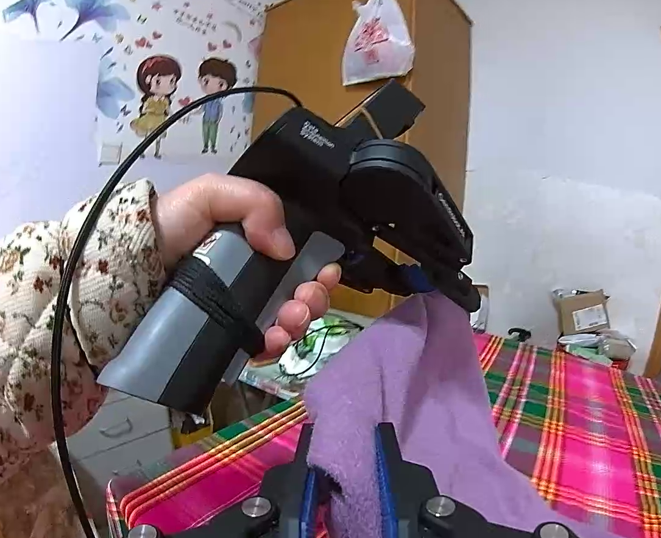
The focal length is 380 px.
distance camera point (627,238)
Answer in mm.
1146 millimetres.
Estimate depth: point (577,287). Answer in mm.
1301 millimetres.
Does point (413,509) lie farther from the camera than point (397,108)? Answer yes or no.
No.
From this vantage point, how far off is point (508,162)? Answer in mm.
1467 millimetres.
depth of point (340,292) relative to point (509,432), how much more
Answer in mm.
1041 millimetres.
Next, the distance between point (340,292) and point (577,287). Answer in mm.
970 millimetres.
